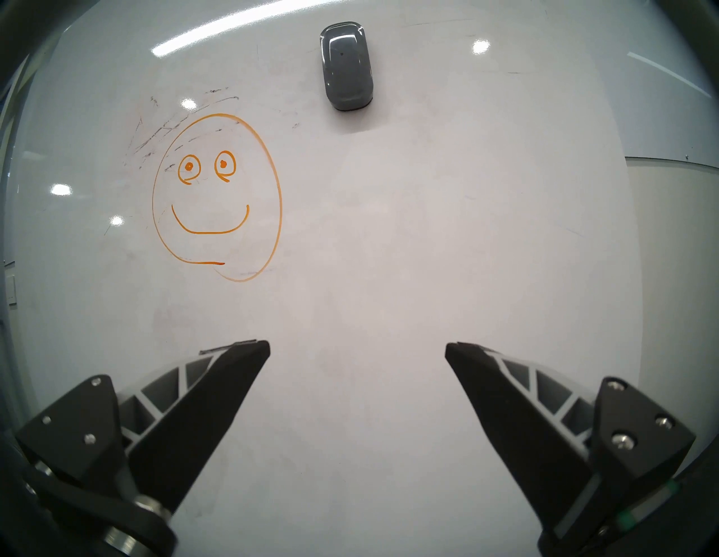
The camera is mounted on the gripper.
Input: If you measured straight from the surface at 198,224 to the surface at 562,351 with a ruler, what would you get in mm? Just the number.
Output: 510
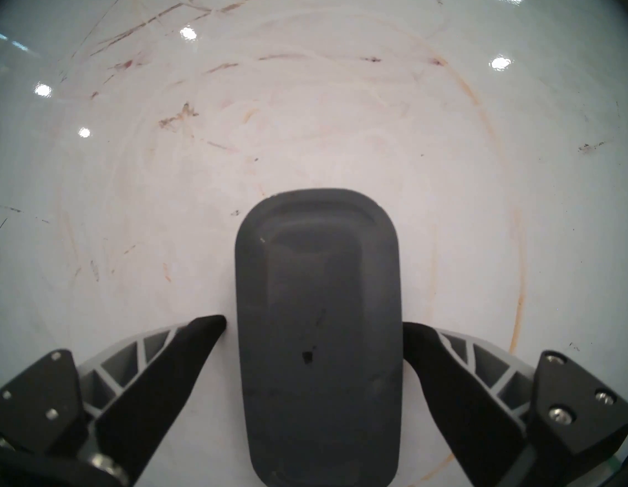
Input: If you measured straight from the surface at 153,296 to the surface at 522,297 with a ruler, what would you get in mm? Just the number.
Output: 171
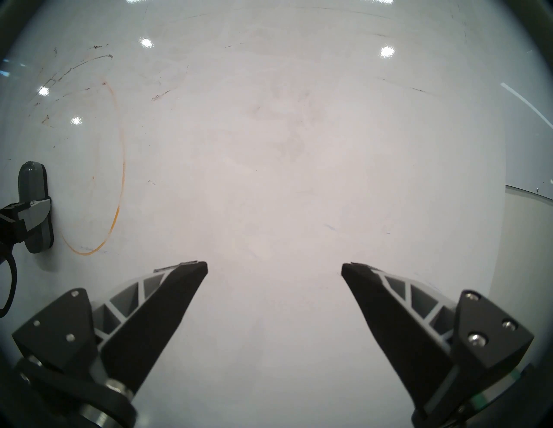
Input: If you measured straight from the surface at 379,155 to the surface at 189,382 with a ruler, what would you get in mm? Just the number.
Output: 355
